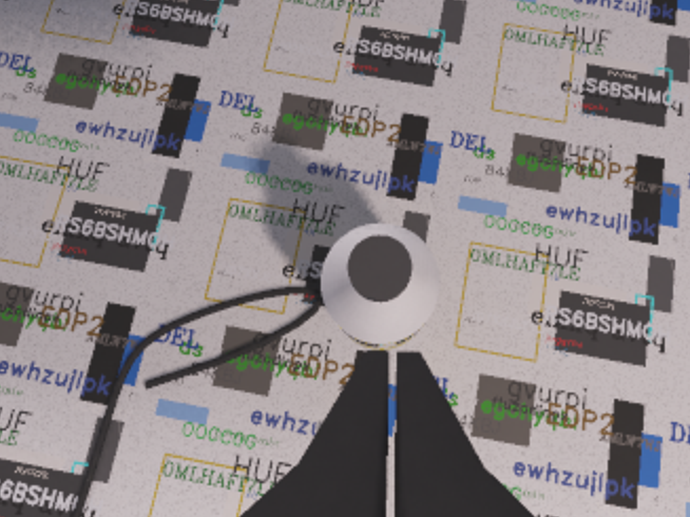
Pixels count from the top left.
1. the bottle located at <380, 281> or the spot at pixel <509, 393> nearer to camera
the bottle located at <380, 281>
2. Find the depth of the spot at pixel <688, 359>. (in centimeters) Round it.
about 46 cm
3. Depth to the spot at pixel <520, 370>, please. (in centimeters) Round it.
about 47 cm
4. The spot at pixel <642, 488> and the spot at pixel <406, 393>: which one is nearer to the camera?
the spot at pixel <406, 393>
5. Give me the depth of the spot at pixel <644, 233>. (in centimeters) Round it.
about 48 cm
